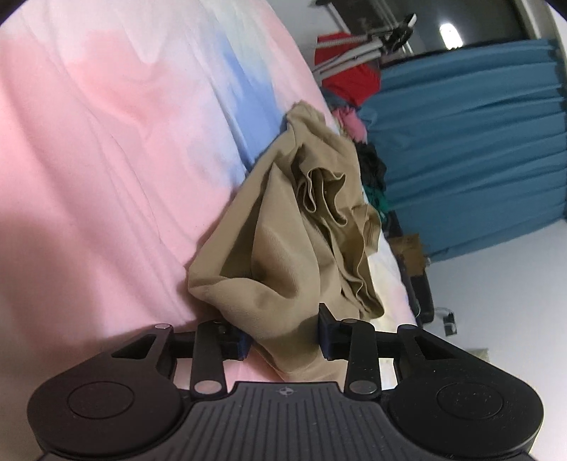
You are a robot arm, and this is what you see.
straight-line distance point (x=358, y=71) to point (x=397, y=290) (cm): 101.3
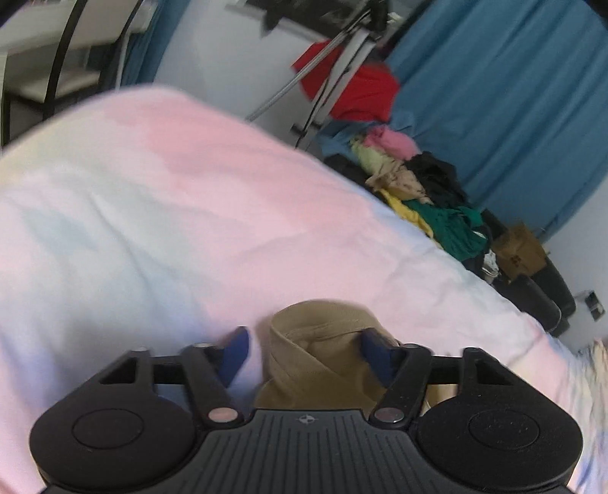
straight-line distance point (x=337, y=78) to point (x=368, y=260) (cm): 63.3
